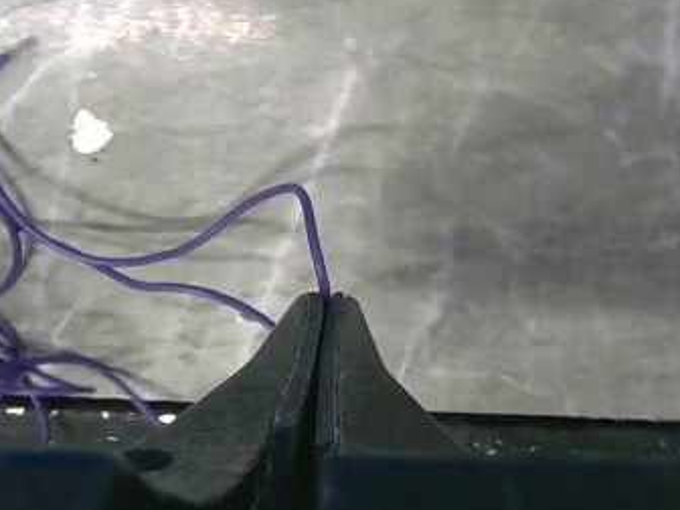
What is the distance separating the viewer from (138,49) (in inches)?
6.16

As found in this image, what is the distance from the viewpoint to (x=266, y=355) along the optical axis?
110mm

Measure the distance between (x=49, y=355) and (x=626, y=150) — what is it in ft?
0.472

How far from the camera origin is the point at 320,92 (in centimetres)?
15.7

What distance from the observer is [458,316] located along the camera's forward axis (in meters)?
0.180

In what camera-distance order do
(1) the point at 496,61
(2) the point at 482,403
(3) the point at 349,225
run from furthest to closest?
1. (2) the point at 482,403
2. (3) the point at 349,225
3. (1) the point at 496,61

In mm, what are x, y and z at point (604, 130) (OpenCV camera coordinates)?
(52, -24, 154)

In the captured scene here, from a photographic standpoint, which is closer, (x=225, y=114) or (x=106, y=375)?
(x=225, y=114)

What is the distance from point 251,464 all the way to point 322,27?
9.9 cm

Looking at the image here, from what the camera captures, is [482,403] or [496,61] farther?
[482,403]

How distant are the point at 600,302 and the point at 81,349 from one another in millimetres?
124

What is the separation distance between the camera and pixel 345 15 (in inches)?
5.83

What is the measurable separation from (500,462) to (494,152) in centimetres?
13.0

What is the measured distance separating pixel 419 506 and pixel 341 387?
6.5 cm

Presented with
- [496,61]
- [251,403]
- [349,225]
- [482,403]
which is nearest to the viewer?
[251,403]

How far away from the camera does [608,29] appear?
0.471ft

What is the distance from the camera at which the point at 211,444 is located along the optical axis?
0.080 metres

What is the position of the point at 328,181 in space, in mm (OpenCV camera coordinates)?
(-2, -16, 166)

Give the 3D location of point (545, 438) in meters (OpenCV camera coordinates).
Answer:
(0.050, 0.044, 0.194)

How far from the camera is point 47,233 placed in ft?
0.597

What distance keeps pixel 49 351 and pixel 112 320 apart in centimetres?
2.1

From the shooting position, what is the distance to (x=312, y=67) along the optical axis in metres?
0.154

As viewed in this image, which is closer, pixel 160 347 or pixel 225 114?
pixel 225 114
